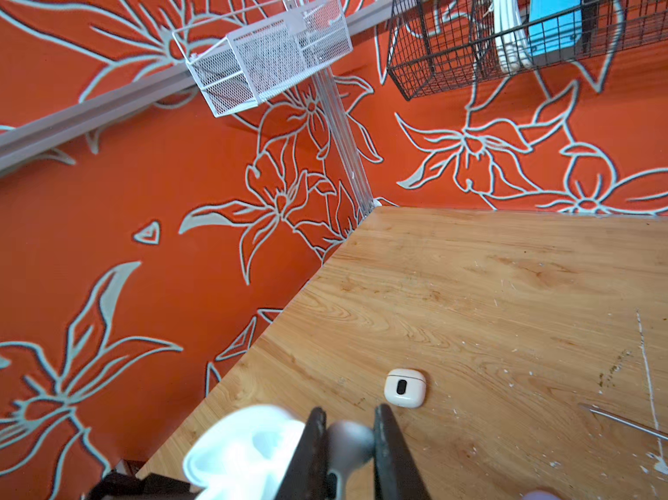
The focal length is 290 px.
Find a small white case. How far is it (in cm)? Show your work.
Pixel: (406, 380)
Opposite edges: (385, 384), (425, 391)
Span in the image = √((425 - 385)² + (391 - 384)²) = 41 px
Real span ≈ 5.1 cm
Depth = focal length · real span / span in the image = 290 · 5.1 / 41 = 36.1 cm
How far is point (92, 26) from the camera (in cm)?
40.4
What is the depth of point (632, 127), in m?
0.440
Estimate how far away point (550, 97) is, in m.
0.477
